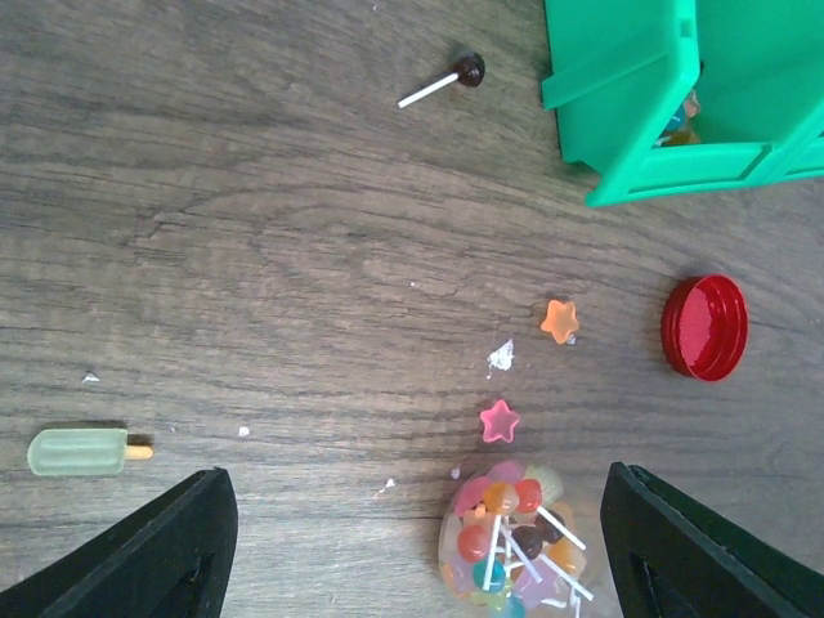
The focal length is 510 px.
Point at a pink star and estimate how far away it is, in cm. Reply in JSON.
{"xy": [498, 419], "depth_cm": 24.1}
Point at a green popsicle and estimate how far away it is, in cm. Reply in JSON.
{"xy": [58, 451], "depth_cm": 16.5}
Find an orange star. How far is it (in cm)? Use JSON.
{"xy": [561, 322], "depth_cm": 25.4}
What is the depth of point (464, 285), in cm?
23.4
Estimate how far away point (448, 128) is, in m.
0.227
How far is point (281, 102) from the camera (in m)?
0.195
